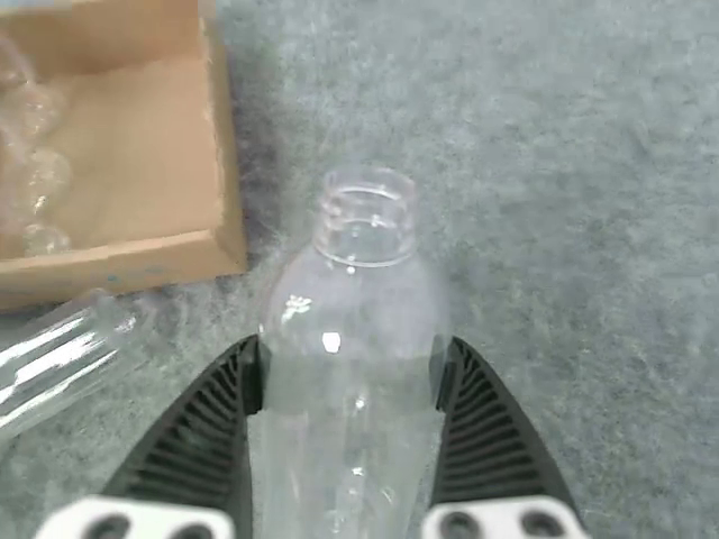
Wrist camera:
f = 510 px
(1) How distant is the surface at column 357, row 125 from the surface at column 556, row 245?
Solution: 123 millimetres
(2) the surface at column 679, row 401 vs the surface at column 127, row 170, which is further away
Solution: the surface at column 127, row 170
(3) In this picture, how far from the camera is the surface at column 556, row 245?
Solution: 251 millimetres
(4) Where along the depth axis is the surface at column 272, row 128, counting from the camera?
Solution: 284 millimetres
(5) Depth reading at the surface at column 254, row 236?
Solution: 265 millimetres
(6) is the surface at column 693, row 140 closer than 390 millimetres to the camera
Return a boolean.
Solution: true
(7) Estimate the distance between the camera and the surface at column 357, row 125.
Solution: 279 millimetres
